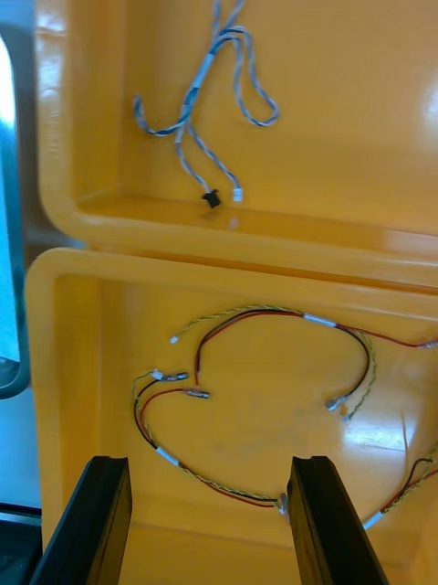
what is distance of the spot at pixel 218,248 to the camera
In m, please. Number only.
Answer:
0.186
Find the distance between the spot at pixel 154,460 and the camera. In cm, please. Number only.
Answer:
31.7
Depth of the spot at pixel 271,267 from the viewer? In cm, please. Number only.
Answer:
18.9
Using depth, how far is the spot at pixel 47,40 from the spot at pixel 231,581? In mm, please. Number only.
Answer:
409
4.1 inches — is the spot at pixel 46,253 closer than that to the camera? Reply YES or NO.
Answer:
NO
